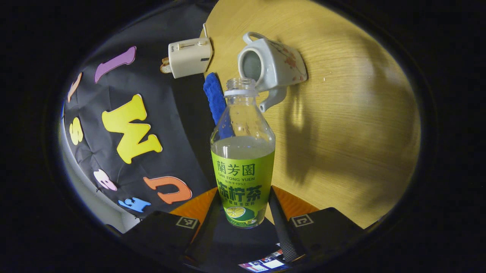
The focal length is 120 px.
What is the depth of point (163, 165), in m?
0.54
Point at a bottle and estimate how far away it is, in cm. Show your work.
Location: (243, 135)
Endpoints: (212, 156), (274, 149)
Size in pixels = √((274 - 212)² + (156 - 149)²) = 62 px
Actual size ≈ 5.3 cm
Depth = focal length × actual size / size in pixels = 120 × 5.3 / 62 = 10.3 cm
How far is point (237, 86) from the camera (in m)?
0.09
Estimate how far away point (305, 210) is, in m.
0.08
